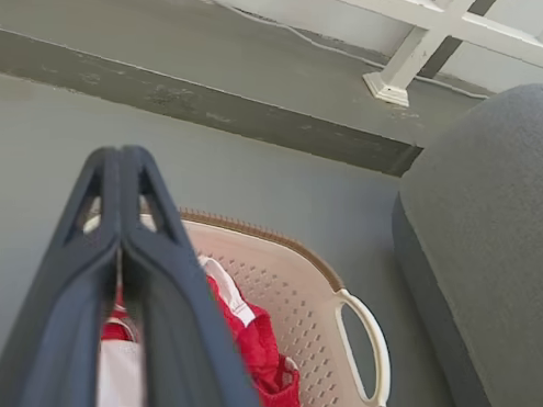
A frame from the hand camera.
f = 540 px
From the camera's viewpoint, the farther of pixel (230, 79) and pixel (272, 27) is pixel (272, 27).
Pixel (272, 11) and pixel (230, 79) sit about 29.1 centimetres from each other.
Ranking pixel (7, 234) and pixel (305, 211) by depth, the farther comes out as pixel (305, 211).
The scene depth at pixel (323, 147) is 97.5 centimetres.
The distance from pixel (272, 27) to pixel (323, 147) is 30.3 centimetres.
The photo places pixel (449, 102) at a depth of 122.1 centimetres.
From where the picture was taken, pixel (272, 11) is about 110.6 centimetres away.
